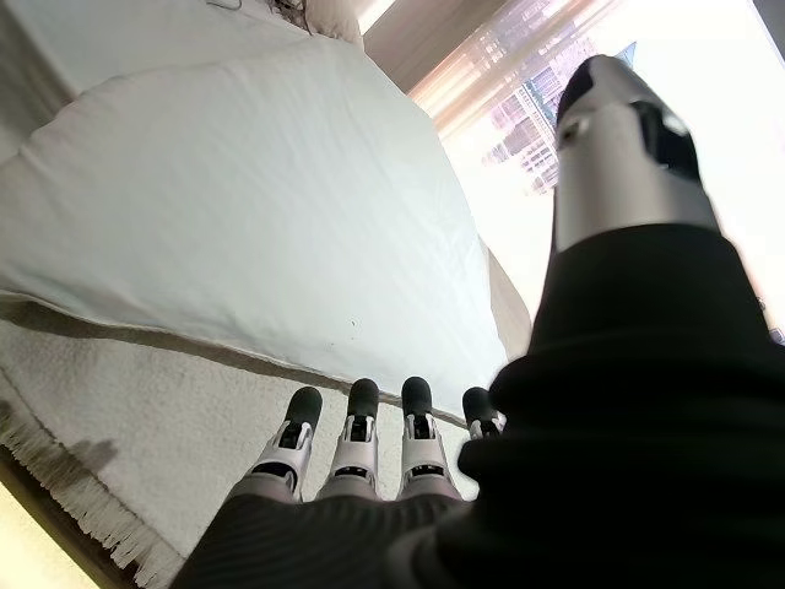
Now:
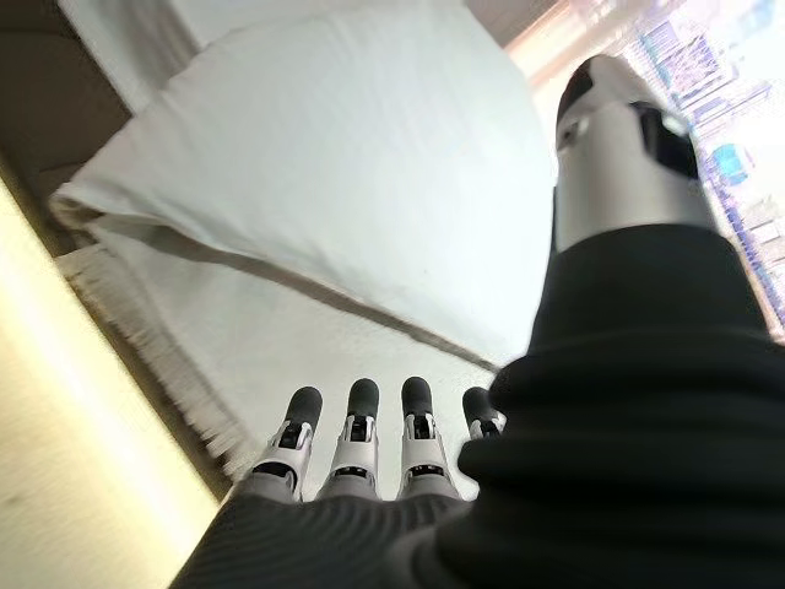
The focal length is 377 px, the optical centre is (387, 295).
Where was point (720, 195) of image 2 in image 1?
hidden
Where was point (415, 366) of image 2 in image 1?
hidden
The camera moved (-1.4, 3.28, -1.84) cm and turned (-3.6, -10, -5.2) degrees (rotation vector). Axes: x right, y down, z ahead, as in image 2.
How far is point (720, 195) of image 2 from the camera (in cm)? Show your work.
Match in image 1: hidden, so can't triangulate
Depth by eye ≈ 284.6 cm
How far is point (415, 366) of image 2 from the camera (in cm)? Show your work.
Match in image 1: hidden, so can't triangulate
Depth by eye ≈ 48.0 cm
